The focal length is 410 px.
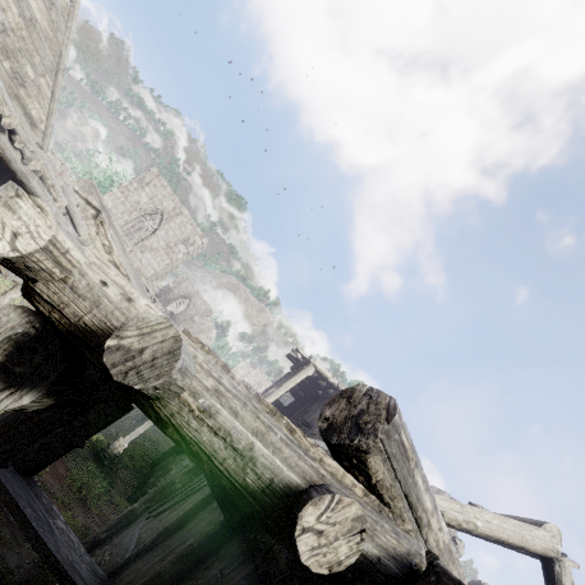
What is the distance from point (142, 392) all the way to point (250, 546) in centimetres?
217

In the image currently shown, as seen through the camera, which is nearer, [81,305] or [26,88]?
[81,305]

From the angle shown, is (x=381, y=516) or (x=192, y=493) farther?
(x=192, y=493)

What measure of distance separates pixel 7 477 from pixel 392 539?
533 centimetres

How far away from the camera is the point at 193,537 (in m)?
4.65

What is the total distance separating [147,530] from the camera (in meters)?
7.37

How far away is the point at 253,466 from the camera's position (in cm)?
190

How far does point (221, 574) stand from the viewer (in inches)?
124

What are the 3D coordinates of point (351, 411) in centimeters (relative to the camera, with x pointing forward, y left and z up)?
(228, -33, -68)

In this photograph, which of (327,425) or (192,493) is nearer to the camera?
(327,425)

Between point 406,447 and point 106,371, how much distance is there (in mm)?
1646

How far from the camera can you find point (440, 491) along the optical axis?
8551 mm

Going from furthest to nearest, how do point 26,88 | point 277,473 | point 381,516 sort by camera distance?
point 26,88
point 381,516
point 277,473

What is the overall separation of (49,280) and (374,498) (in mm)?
1999

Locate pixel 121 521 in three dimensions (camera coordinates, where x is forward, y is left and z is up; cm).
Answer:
(992, 434, -585)

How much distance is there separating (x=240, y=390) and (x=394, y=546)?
3.52 feet

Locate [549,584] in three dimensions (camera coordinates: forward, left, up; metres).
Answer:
(6.95, -4.43, -5.05)

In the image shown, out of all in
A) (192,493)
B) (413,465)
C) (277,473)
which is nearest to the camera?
(277,473)

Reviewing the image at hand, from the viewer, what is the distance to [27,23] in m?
11.4

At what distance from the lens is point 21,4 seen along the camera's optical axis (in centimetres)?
1102

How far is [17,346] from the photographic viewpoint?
2.01 metres

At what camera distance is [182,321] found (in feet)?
162

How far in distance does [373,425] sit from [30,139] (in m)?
13.9
